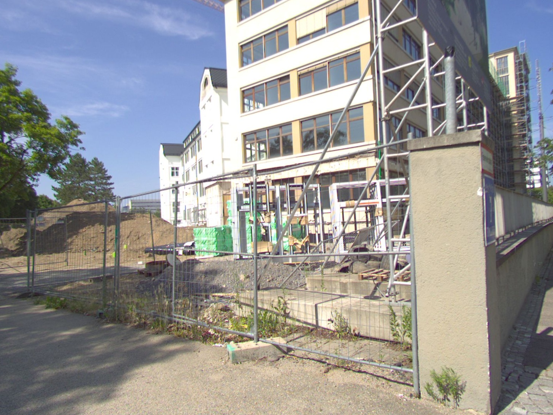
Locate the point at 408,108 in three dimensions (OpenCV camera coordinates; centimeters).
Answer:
(151, -110, 432)

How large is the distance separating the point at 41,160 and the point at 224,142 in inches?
959

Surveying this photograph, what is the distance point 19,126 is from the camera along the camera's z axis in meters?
21.4

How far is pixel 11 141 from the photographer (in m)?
26.0

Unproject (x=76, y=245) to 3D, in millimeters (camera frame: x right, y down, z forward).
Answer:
(-11944, 2177, 21847)

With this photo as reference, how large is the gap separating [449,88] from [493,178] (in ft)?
2.58

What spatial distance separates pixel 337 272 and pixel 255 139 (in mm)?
22899

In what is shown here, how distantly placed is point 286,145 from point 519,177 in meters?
48.9

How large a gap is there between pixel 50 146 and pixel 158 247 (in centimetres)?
924

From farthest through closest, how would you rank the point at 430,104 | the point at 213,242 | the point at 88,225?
the point at 88,225, the point at 213,242, the point at 430,104

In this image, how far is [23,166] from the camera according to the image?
81.5ft

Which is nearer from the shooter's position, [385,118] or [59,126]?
[385,118]

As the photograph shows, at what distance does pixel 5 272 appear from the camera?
46.9 ft

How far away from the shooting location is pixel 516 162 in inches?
2538

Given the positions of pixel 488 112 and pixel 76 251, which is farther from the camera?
pixel 76 251

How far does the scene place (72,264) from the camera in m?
16.3

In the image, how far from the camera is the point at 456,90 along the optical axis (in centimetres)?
289

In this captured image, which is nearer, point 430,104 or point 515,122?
point 430,104

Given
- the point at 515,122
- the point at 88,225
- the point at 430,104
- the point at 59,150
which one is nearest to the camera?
the point at 430,104

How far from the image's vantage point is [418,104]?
4.30 metres

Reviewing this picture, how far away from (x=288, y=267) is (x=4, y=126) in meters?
25.6

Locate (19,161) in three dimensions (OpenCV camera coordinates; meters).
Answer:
(-17.33, -3.03, 24.64)

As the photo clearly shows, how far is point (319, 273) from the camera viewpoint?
1050 cm
